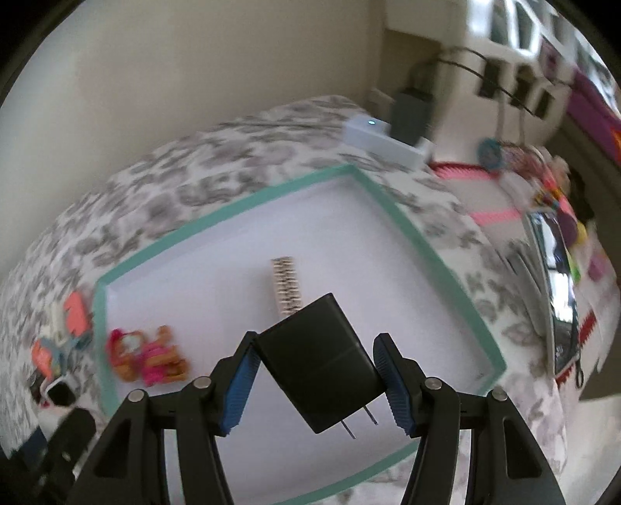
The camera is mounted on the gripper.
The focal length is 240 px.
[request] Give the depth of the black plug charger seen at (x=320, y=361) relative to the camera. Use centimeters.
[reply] About 9.6 cm
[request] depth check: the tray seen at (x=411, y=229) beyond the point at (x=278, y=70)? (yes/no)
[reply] No
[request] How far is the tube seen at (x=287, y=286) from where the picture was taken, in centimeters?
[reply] About 16.7 cm
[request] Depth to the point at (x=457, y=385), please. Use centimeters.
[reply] About 14.5 cm
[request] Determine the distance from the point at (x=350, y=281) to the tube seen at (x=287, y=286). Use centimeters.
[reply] About 5.3 cm
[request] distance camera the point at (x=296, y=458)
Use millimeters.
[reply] About 128 mm
